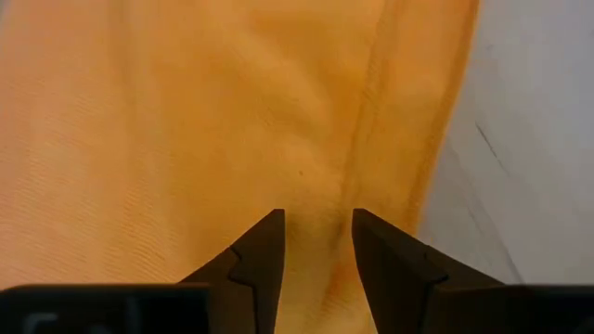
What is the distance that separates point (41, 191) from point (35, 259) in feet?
0.100

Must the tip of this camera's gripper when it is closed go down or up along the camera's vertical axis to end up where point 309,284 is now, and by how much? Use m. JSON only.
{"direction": "down", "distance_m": 0.030}

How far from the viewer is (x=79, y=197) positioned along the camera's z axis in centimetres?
13.4

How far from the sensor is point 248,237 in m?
0.078

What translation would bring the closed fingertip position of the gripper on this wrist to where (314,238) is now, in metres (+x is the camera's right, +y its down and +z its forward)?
(-0.003, 0.011, 0.016)

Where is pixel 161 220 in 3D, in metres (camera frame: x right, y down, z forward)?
(-0.059, 0.023, 0.131)

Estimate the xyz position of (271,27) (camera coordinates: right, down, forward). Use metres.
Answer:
(-0.011, -0.064, 0.134)

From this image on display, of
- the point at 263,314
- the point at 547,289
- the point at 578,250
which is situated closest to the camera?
the point at 547,289

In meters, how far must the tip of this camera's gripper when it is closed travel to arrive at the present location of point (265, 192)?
0.032

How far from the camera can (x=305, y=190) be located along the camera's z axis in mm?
127

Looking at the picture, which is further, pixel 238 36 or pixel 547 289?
pixel 238 36

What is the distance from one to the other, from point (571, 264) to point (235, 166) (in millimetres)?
147

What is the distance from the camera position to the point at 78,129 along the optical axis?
137 mm

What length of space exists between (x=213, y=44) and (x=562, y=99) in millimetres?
155

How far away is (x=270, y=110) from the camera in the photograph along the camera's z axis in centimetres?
13.2

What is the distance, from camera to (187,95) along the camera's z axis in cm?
13.5

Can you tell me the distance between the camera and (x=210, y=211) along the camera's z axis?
0.130 metres

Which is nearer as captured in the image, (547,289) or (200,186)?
(547,289)

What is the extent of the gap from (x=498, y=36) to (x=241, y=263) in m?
0.146

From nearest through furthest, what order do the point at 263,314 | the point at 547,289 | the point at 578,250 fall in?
the point at 547,289 → the point at 263,314 → the point at 578,250

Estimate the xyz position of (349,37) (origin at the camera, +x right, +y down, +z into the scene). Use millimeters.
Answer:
(24, -58, 133)

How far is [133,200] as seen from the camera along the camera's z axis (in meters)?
0.133

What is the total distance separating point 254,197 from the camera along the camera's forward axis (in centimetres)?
12.9

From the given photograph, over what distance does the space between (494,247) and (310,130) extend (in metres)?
0.093

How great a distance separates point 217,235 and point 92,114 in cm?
8.1

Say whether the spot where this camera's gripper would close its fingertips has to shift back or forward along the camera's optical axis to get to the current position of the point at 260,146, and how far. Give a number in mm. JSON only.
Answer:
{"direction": "forward", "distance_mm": 22}

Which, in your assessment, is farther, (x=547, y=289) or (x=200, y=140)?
(x=200, y=140)
